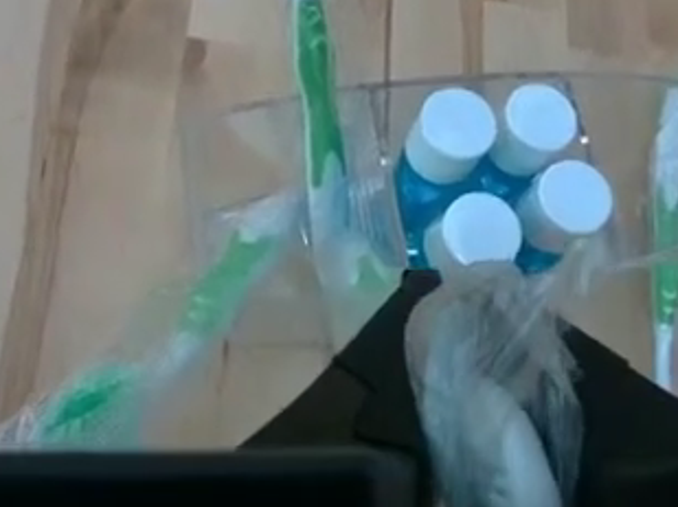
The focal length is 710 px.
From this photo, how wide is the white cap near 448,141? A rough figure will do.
21mm
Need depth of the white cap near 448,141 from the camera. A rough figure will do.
200mm
